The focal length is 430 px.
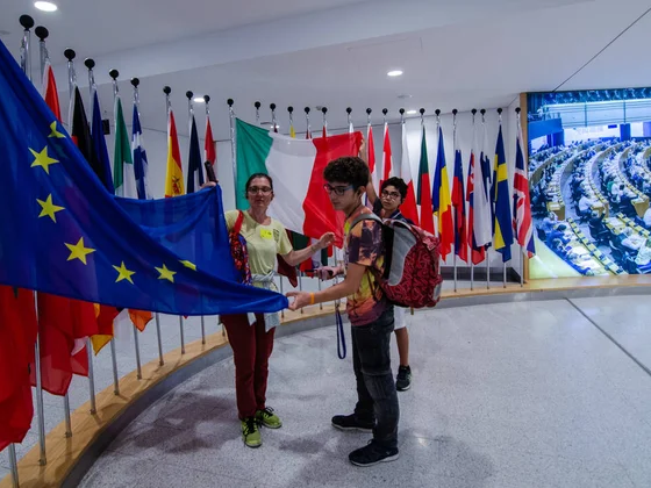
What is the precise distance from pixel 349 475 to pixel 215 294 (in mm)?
1003

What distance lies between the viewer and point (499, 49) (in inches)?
147

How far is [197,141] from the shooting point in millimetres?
3043

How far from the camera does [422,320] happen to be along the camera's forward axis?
4.38m

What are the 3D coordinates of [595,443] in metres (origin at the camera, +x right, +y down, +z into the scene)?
(1.33, 0.98, 2.10)

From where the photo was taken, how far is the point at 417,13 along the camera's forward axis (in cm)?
320

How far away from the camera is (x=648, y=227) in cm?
555

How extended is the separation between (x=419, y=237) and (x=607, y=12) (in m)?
2.63

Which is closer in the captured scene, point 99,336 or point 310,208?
point 99,336

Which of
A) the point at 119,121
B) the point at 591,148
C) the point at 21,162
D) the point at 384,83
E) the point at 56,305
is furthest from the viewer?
the point at 591,148

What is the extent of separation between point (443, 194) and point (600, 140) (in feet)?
8.35

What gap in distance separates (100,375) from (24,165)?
2.21m

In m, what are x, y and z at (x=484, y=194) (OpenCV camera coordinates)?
(1.79, -0.56, 4.83)

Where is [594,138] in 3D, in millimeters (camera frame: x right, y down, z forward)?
(3544, -1385, 5637)

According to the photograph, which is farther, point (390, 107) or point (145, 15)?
point (390, 107)

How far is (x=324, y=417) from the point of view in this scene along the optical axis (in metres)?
2.44

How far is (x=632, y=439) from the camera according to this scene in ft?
6.97

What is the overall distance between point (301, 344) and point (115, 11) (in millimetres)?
2909

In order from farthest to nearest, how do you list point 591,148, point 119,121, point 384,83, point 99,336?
point 591,148
point 384,83
point 119,121
point 99,336

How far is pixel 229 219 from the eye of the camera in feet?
7.67

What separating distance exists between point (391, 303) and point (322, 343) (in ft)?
6.33

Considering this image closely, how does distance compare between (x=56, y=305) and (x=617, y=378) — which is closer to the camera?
(x=56, y=305)

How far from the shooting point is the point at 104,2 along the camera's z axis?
116 inches
